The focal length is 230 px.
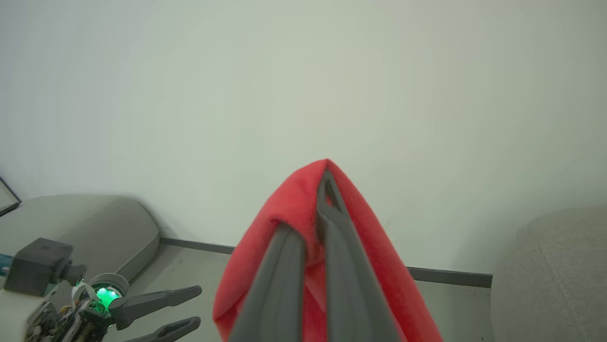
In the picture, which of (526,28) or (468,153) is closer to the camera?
(526,28)

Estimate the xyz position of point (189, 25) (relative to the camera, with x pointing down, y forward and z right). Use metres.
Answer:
(-0.306, 0.491, -0.243)

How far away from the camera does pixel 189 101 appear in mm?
593

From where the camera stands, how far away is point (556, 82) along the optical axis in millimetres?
297

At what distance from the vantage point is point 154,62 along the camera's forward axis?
0.571 meters

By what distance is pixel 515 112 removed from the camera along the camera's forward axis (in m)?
0.335

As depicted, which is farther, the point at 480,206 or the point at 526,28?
the point at 480,206

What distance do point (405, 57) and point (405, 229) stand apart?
14.17 inches

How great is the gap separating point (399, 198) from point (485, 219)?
158 millimetres

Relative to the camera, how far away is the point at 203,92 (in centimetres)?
56.9

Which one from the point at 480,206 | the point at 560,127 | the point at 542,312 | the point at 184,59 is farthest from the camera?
the point at 184,59

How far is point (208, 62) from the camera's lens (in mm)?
521

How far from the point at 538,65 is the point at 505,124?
8.7 cm

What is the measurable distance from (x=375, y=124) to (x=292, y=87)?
0.178 metres

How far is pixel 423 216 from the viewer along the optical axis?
0.494 metres

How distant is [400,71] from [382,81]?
0.032 meters

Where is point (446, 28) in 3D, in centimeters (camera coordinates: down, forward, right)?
(-19.7, 32.1, 20.0)

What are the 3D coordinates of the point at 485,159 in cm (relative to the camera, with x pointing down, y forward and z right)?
(-1.5, 38.6, 30.4)

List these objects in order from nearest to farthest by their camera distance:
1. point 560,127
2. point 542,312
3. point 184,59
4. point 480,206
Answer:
point 542,312
point 560,127
point 480,206
point 184,59

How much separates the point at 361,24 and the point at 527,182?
1.221 feet

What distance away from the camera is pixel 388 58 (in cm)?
37.2

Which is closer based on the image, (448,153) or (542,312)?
(542,312)

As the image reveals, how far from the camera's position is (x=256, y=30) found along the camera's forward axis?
1.438 feet
